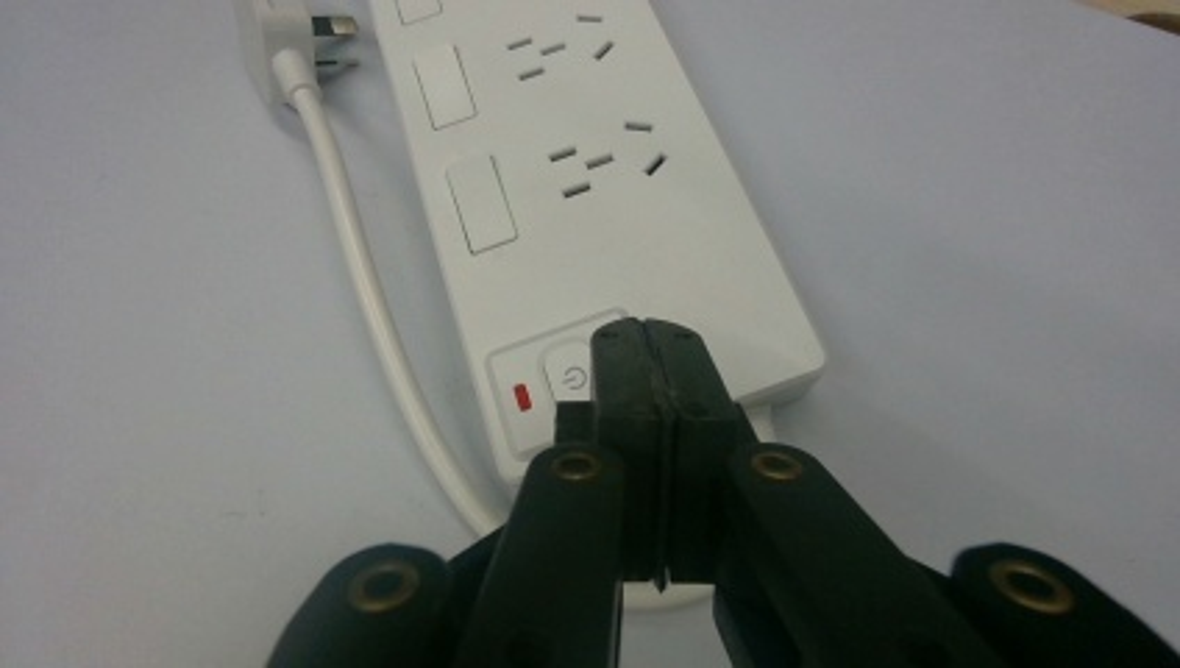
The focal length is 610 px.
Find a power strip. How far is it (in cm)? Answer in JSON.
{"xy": [596, 226], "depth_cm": 16.2}
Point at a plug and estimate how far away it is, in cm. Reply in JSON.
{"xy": [293, 34], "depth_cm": 19.5}
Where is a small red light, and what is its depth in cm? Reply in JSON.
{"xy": [521, 388], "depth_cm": 14.9}
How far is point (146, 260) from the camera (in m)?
0.207
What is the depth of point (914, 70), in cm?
19.7
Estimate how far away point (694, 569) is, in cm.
8.2
